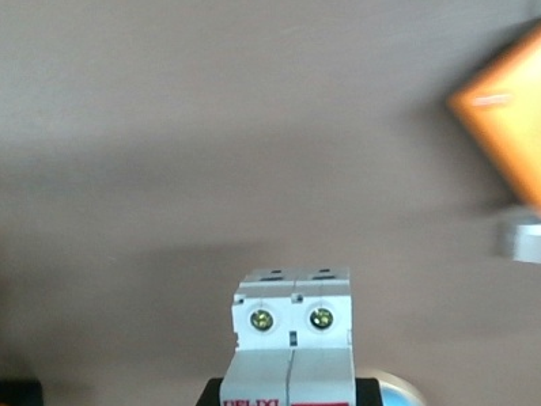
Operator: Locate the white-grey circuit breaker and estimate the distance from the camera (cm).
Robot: [291, 346], 15.9 centimetres
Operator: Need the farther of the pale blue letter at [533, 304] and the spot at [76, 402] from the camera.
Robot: I don't see any pale blue letter in this image.
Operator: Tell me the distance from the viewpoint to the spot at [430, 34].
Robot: Roughly 27.2 centimetres.
